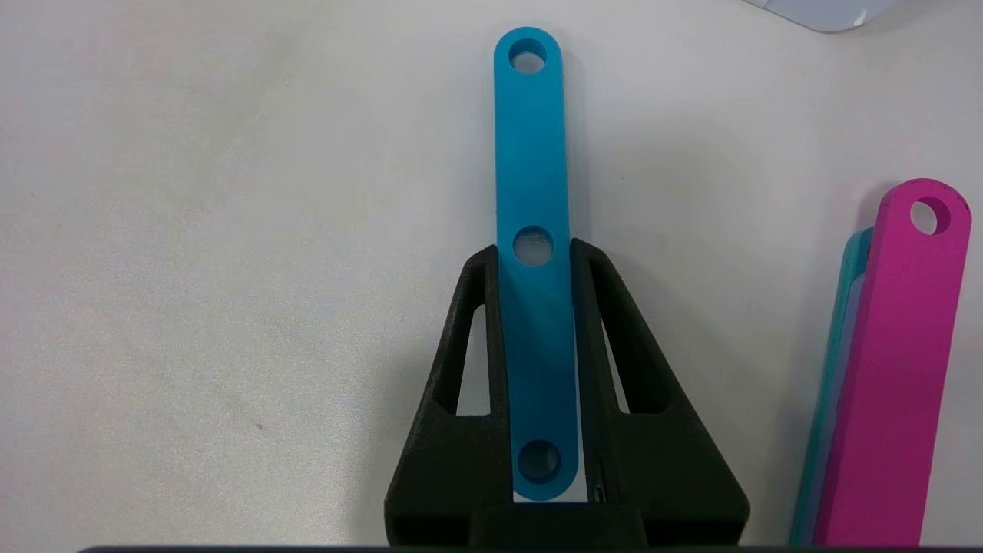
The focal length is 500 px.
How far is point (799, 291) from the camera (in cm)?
12.8
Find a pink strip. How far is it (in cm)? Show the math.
Pixel: (872, 505)
Opposite edges: (850, 357), (944, 374)
Apparent size = √((944 − 850)² + (374 − 357)²) = 96 px
Real size ≈ 2.1 cm
Depth = focal length × real size / apparent size = 500 × 2.1 / 96 = 10.9 cm
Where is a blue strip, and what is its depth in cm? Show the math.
Pixel: (531, 135)
Opposite edges: (499, 265), (569, 262)
Apparent size = √((569 − 499)² + (265 − 262)²) = 70 px
Real size ≈ 1.7 cm
Depth = focal length × real size / apparent size = 500 × 1.7 / 70 = 12.1 cm
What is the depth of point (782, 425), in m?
0.123
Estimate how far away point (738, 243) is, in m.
0.130
